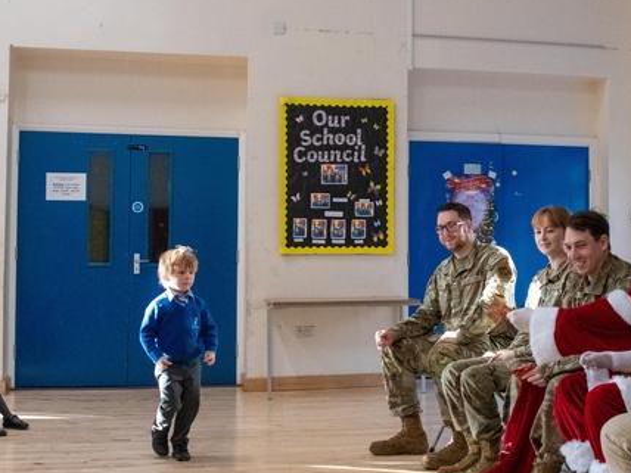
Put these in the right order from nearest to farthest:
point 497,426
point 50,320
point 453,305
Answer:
point 497,426 < point 453,305 < point 50,320

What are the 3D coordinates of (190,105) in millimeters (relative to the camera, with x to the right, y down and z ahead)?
(-1016, -1089, 8423)

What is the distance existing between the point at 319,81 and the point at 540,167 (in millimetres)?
2126

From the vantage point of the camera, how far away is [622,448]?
8.36 feet

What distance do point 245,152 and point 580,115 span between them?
3.03 meters

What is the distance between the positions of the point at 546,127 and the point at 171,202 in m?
3.31

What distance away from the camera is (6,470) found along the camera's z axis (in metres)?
4.98

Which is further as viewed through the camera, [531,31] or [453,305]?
[531,31]

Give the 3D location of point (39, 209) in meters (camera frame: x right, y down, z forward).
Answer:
(-2.18, -0.21, 8.24)

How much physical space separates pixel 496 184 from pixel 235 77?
2422 mm

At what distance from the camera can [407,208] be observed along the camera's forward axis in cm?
842

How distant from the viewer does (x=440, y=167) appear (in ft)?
28.2

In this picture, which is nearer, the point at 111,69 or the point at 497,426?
the point at 497,426

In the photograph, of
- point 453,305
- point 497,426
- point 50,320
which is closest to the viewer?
point 497,426

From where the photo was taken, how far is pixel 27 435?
19.9 ft

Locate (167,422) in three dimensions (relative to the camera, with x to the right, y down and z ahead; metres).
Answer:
(-0.74, 0.94, 5.17)

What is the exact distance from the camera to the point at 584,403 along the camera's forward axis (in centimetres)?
312

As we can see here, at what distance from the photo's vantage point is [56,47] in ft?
26.0

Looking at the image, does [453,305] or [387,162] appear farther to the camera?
[387,162]

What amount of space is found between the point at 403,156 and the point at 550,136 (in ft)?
4.82

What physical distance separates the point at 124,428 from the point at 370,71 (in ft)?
11.7

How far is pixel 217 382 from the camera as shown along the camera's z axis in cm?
843

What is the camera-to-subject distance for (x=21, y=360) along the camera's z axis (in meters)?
8.20
